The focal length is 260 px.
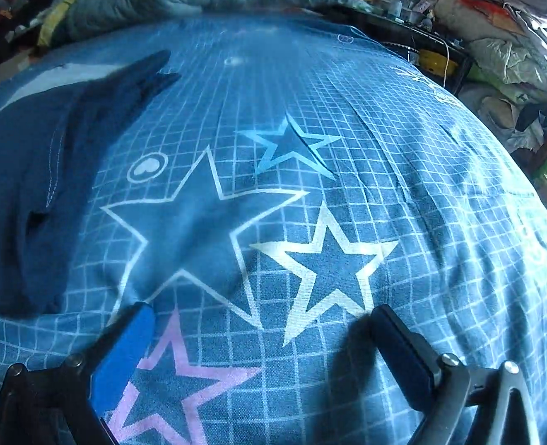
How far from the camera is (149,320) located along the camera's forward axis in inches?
3.90

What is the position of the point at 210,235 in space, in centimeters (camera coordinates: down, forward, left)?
(0.6, 13.3, 3.3)

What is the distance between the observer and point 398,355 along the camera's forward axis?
7.9cm

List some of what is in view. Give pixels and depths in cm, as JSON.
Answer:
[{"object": "stitched hem", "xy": [54, 165], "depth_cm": 11.2}]

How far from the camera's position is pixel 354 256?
0.134m

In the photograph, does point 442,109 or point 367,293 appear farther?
point 442,109

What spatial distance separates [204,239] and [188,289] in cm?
2.9

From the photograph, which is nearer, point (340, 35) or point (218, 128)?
point (218, 128)

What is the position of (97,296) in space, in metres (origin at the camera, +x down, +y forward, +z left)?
(0.036, 0.105, 0.090)

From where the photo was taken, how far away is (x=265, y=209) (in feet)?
0.479

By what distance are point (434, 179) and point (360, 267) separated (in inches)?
4.43

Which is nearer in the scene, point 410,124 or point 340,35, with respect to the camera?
point 410,124

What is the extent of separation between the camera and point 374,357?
0.102 meters

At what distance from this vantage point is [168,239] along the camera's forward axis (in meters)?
0.129

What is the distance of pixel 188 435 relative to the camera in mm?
74

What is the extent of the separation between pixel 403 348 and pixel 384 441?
0.051 m

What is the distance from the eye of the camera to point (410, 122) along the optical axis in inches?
9.14

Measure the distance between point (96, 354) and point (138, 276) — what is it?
5.4cm
